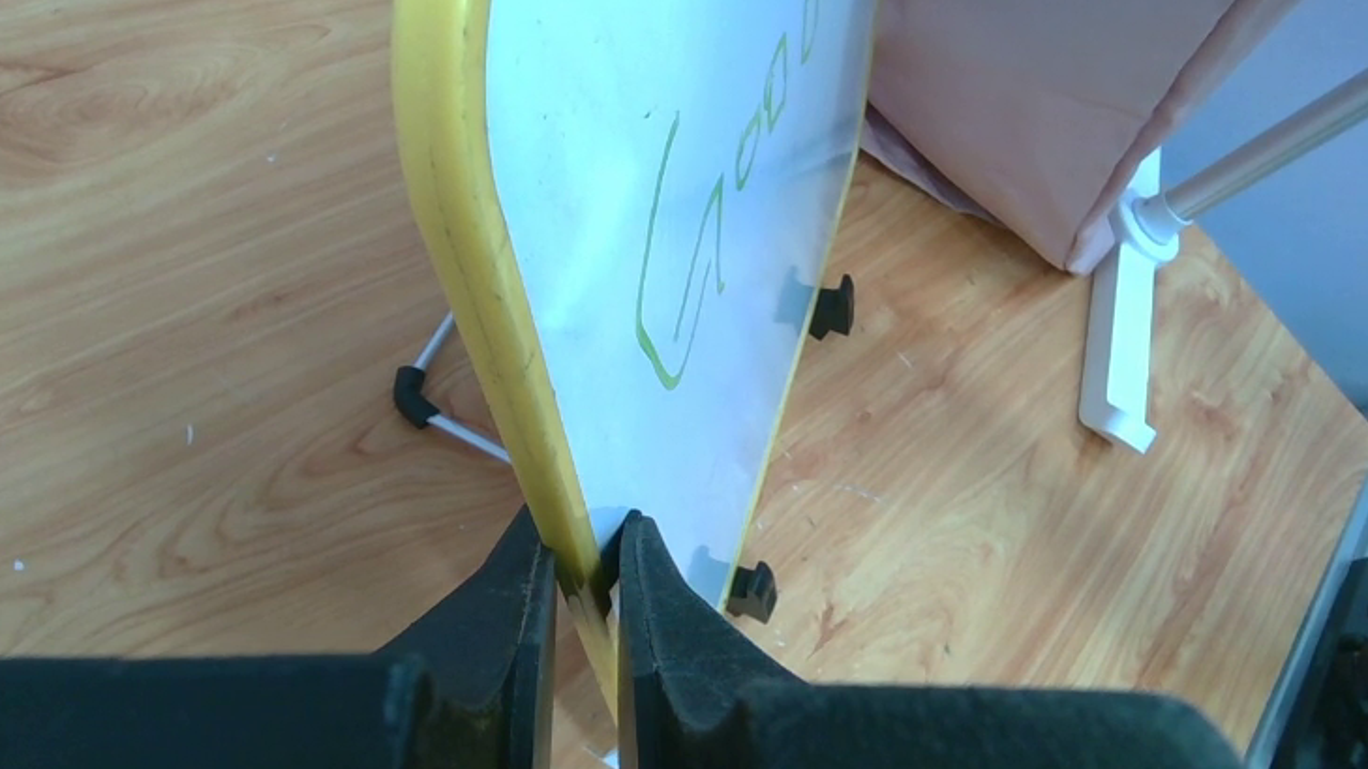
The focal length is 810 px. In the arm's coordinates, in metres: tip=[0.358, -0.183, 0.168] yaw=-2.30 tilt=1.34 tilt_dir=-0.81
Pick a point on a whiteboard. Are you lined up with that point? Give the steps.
Whiteboard: at (672, 77)
Where the gripper would land if lowered vertically: (586, 529)
Error right in the image ≈ -0.008 m (measured in the arm's xy plane; from this camera angle, the point appears right of the landing spot)
Error up in the image ≈ 0.052 m
Image right, in the arm's axes = (cos(yaw), sin(yaw)) = (cos(-2.30), sin(-2.30)) = (-0.666, -0.746)
Image up, in the arm's axes = (-sin(yaw), cos(yaw)) = (0.746, -0.666)
Move = error right * image right + error up * image up = -0.008 * (-0.666, -0.746) + 0.052 * (0.746, -0.666) = (0.044, -0.029) m
Target = tip + move = (0.358, -0.183) + (0.044, -0.029) = (0.402, -0.212) m
Length of the move = sqrt(0.044^2 + (-0.029)^2) = 0.053 m
Lined up (within 0.02 m)? 0.053 >= 0.02, so no
